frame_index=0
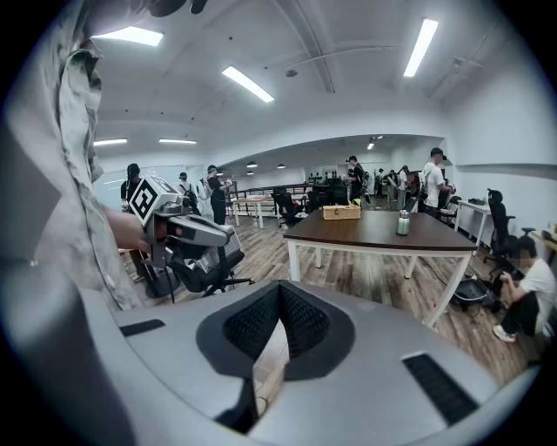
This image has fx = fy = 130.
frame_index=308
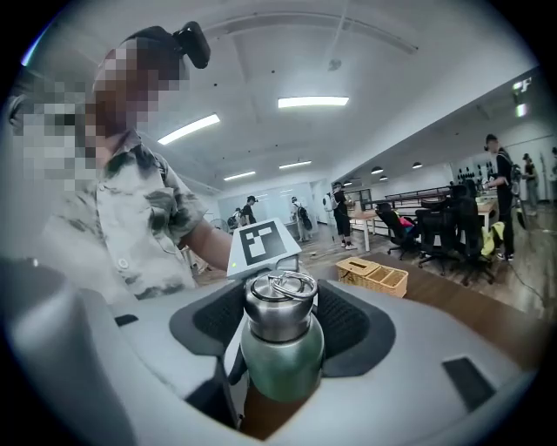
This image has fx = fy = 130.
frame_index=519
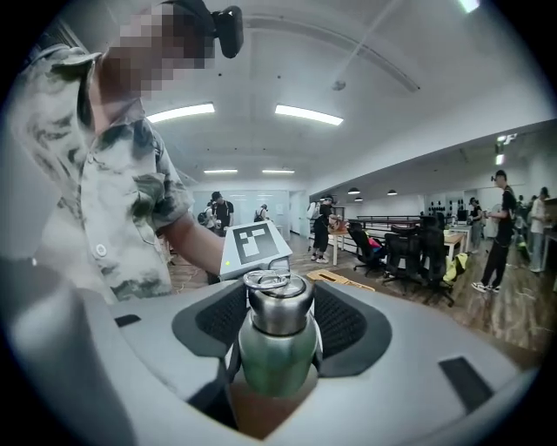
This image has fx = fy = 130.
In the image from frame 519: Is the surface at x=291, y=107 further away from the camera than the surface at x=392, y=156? no
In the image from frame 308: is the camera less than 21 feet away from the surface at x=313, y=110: yes
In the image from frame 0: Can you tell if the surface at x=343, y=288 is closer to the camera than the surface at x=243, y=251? yes
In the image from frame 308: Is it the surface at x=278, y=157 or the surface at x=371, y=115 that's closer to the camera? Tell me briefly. Closer: the surface at x=371, y=115
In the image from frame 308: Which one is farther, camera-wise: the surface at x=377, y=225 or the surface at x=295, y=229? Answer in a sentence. The surface at x=295, y=229 is the farther one.
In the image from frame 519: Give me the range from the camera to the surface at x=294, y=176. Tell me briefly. About 21 feet from the camera.
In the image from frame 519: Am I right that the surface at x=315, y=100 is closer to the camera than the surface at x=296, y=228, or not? yes
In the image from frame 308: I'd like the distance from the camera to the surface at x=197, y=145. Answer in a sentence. It's 11 feet away.
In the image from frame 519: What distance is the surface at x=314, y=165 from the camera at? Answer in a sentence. It's 19 feet away.
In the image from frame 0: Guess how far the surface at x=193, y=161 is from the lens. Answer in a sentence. That's 15 feet.
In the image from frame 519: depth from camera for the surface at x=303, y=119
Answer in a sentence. That's 10 feet.
